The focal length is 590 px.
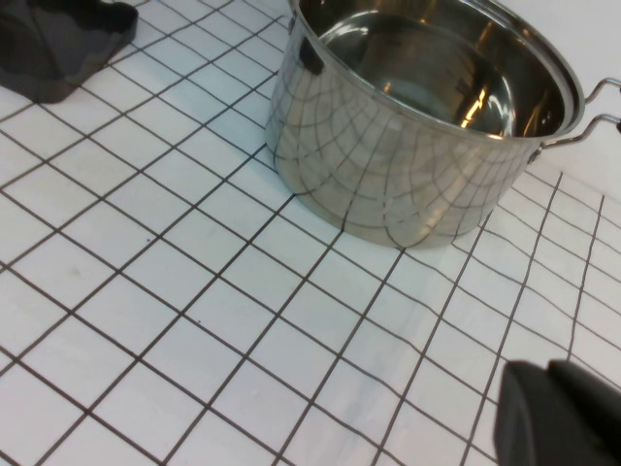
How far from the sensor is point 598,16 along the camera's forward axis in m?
0.523

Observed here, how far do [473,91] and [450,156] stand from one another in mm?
179

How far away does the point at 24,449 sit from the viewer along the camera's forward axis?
0.981 ft

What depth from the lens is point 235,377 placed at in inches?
14.06

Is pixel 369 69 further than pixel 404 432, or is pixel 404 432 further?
pixel 369 69

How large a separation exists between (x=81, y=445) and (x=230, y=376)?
0.089 m

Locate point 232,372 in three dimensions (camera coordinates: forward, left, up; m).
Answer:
(0.359, 0.046, -0.077)

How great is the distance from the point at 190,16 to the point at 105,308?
1.151 feet

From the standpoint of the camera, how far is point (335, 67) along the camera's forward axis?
1.219 feet

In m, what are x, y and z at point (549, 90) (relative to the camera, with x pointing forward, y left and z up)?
(0.474, -0.192, 0.124)

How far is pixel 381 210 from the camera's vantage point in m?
0.437

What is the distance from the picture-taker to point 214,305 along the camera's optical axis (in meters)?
0.385

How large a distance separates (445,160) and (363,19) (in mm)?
193

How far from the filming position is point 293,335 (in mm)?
389

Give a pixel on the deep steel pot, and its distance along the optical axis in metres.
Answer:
[408, 146], 0.383 metres

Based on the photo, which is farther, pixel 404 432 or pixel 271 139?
pixel 271 139

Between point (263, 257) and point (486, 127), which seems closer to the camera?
point (263, 257)

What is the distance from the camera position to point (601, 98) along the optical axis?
21.74 inches
